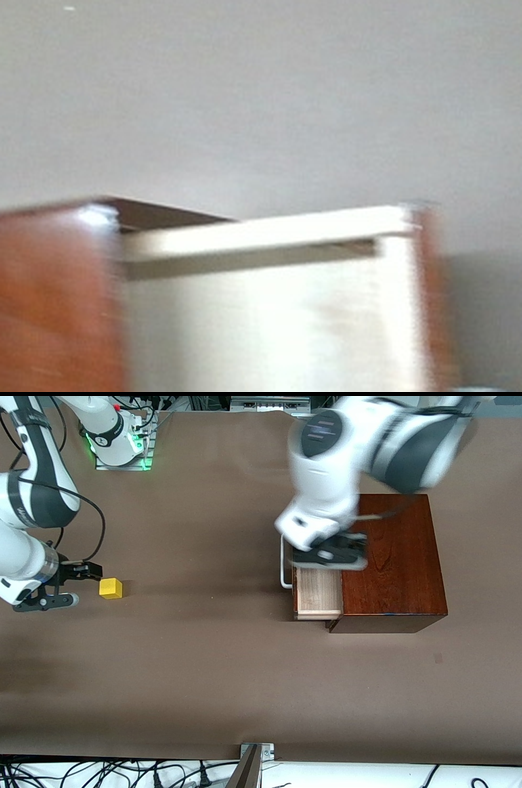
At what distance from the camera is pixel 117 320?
0.277 metres

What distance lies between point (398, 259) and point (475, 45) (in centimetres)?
21.2

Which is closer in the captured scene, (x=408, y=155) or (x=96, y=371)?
(x=96, y=371)

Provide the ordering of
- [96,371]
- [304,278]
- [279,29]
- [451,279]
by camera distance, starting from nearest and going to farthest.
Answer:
[96,371] < [304,278] < [451,279] < [279,29]

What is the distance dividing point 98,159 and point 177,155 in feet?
0.183

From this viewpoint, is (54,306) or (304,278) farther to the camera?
(304,278)

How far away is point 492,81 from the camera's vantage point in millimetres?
459

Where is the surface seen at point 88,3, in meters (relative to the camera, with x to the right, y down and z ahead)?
(-0.117, -0.129, 0.518)

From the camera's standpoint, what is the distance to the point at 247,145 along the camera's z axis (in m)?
0.487

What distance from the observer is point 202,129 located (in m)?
0.494

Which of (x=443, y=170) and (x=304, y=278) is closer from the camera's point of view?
(x=304, y=278)

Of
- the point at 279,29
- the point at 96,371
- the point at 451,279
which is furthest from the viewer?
the point at 279,29

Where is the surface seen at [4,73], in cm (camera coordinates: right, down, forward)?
(-17.9, -8.4, 52.8)

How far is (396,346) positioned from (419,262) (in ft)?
0.206

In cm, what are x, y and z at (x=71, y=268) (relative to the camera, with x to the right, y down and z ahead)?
(-7.3, 2.8, 28.3)

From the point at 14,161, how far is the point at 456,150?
298 mm

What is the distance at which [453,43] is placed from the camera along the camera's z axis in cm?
46.6

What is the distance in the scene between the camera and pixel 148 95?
504mm

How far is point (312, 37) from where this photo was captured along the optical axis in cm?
48.4

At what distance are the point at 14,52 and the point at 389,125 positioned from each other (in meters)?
0.263

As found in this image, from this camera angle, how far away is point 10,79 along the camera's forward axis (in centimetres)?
52.6

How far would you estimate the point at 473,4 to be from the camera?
465mm

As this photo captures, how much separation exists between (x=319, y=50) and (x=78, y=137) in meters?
0.172
